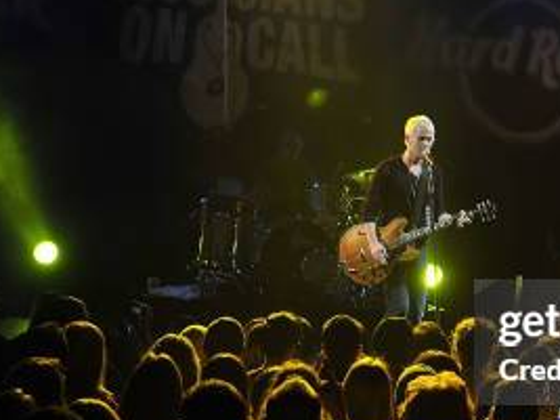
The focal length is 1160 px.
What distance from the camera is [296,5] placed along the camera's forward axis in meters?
14.1

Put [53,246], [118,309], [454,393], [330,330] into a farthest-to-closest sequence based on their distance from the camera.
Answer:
[53,246], [118,309], [330,330], [454,393]

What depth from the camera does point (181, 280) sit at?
13798mm

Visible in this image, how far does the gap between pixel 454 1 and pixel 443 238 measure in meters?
2.98

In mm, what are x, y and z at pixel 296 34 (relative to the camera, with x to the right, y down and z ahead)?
(206, -2141, 14148)

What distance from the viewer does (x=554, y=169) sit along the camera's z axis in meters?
14.9

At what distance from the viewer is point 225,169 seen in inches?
555

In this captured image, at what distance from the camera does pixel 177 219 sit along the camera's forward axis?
45.6 feet

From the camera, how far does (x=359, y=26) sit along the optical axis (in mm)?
14266

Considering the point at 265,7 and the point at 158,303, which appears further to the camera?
the point at 265,7

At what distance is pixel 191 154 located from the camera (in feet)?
46.0

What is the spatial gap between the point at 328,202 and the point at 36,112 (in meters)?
3.53

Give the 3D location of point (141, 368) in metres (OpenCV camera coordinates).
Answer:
(-0.57, 0.65, 4.81)

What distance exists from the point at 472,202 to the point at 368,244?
3.97 metres

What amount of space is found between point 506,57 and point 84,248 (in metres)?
5.77

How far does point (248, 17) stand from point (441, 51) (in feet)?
8.12

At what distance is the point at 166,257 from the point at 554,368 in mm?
8036

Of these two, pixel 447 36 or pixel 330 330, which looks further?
pixel 447 36

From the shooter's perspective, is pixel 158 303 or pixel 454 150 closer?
pixel 158 303

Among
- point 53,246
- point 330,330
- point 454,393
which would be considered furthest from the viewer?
point 53,246

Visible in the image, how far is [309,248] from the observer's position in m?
12.7

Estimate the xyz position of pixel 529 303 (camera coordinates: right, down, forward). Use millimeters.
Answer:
(2998, 1123, 13761)

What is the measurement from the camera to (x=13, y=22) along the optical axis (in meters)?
13.4
